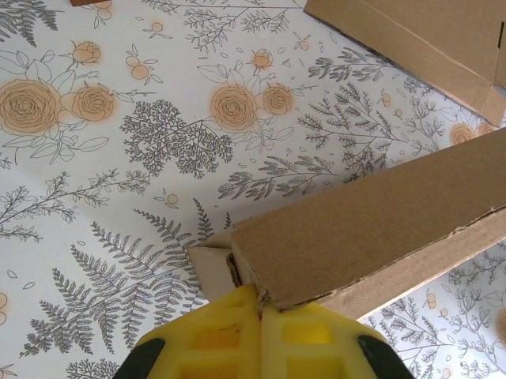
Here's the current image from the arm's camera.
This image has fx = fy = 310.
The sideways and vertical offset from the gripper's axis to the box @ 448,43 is 20.9 cm right and 7.1 cm up.
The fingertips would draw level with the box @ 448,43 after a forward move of 30.2 cm.
